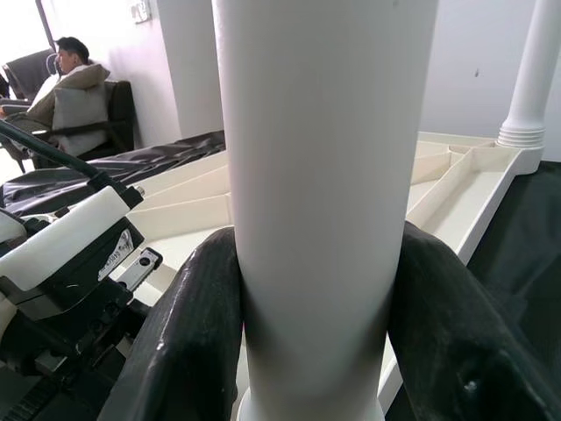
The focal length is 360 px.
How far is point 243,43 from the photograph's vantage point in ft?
0.19

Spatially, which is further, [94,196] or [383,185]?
[94,196]

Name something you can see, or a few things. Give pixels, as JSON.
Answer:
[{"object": "person", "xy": [65, 74]}]

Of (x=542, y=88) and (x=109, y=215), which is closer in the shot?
(x=109, y=215)

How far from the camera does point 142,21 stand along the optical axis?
47.04 inches

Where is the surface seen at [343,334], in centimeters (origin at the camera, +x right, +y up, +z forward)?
(1.2, -2.6, 7.0)

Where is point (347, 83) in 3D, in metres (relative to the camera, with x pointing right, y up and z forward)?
(0.010, 0.019, 0.056)

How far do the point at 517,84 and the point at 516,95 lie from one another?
0.01 meters

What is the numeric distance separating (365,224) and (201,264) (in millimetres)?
34

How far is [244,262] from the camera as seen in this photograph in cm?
7.2

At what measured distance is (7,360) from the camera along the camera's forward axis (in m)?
0.16

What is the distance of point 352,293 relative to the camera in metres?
0.07

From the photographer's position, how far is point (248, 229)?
0.224 ft

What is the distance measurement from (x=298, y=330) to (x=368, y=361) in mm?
19

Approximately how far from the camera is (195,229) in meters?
0.39

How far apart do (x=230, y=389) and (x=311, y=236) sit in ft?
0.10

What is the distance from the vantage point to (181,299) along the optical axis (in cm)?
6.3
